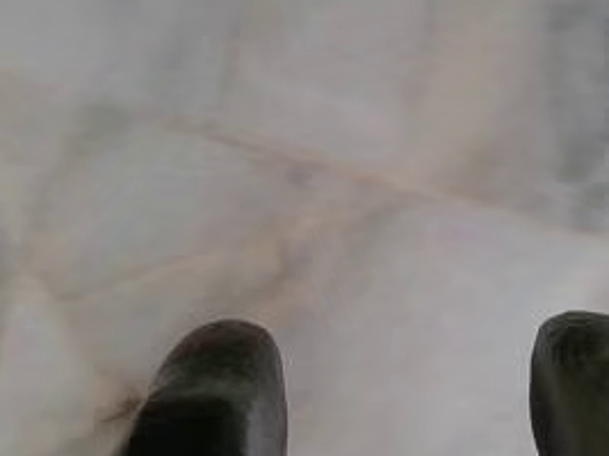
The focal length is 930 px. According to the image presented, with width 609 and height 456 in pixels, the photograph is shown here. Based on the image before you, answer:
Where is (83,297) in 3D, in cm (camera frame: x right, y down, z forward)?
(-16.9, 5.4, 70.6)

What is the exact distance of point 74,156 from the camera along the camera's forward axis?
74.7 cm

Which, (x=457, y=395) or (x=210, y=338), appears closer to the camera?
(x=210, y=338)

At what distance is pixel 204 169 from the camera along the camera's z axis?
0.724 meters

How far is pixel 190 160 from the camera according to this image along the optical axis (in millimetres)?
729

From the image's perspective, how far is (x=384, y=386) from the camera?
26.14 inches

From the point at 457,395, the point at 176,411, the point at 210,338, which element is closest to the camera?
the point at 176,411

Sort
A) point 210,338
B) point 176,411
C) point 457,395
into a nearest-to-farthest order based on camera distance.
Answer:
point 176,411, point 210,338, point 457,395

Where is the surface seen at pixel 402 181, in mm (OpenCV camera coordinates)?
(75, -34, 704)

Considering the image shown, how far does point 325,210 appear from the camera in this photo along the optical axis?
0.704m

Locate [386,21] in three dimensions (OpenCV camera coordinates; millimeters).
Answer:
(66, -163, 746)

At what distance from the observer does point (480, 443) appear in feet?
2.120

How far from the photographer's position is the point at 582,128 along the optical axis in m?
0.700

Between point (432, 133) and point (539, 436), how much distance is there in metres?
0.622

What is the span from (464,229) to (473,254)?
2.0 centimetres

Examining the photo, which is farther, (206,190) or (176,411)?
(206,190)

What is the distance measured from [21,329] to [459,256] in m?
0.336

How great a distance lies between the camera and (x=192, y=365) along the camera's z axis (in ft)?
0.266

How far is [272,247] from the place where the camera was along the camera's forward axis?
2.297 ft

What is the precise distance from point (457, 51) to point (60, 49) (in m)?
0.329

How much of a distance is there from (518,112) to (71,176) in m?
0.353

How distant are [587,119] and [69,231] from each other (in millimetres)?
407
